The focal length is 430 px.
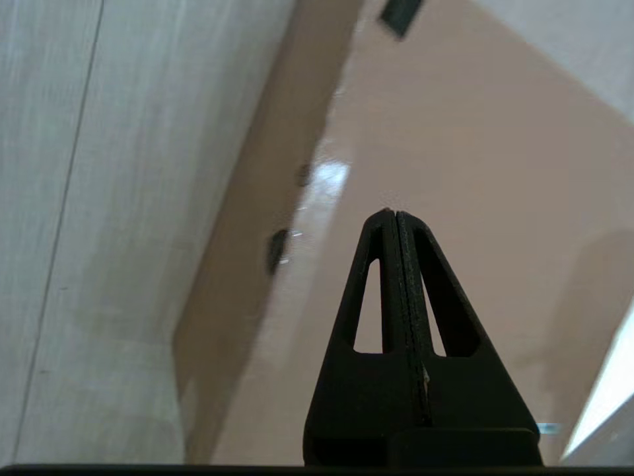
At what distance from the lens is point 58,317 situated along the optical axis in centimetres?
32.8

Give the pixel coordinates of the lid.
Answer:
(496, 199)

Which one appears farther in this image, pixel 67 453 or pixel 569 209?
pixel 67 453

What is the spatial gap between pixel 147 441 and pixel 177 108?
0.297 m

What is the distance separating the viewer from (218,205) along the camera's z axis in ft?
1.086

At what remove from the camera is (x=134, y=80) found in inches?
11.06

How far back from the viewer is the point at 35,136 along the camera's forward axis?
27.8cm

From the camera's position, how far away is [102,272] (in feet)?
1.066

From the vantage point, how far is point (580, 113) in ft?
0.831

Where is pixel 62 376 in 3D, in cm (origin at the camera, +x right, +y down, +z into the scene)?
(-19.6, 10.7, 34.8)

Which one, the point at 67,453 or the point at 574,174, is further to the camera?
the point at 67,453

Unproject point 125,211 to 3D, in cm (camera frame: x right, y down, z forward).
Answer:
(-13.2, -1.8, 31.2)

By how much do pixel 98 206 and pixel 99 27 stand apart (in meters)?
0.112

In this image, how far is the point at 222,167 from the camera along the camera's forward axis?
1.052 ft

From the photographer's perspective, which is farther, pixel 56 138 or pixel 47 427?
pixel 47 427

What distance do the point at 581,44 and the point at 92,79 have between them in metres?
0.395

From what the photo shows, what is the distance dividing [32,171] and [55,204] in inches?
0.95

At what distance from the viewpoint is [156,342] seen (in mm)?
362
